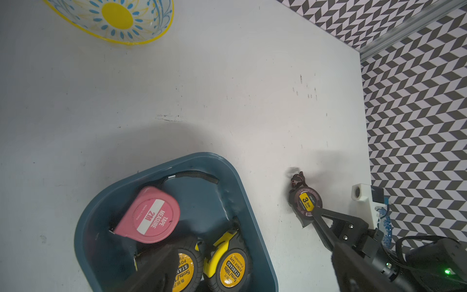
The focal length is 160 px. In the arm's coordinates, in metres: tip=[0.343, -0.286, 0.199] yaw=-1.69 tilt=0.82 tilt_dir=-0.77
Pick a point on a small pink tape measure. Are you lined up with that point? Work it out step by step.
Small pink tape measure: pixel (148, 222)
Where the gripper would land, going straight down: (179, 206)
Offset right in the picture ≈ -0.041 m
Offset up in the picture ≈ -0.010 m
Picture right, in the arm's axes = (cos(yaw), sin(yaw)) = (cos(-1.69), sin(-1.69)) = (-0.119, -0.993)
Picture up, in the arm's axes = (-sin(yaw), cos(yaw)) = (0.993, -0.119)
Move = offset right · picture right + offset up · picture up = -0.041 · (-0.119, -0.993) + (-0.010) · (0.993, -0.119) = (-0.005, 0.042) m
Goal = tip + move = (0.343, -0.286) + (-0.005, 0.042) = (0.338, -0.244) m
Distance to move = √((-0.005)² + 0.042²) = 0.042 m
Lined up (within 0.02 m)? 0.042 ≥ 0.02, so no
